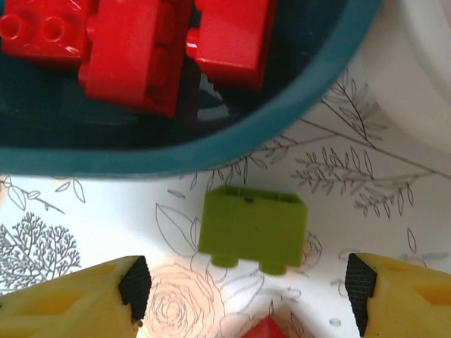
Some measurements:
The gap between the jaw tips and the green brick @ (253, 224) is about 1.6 cm.
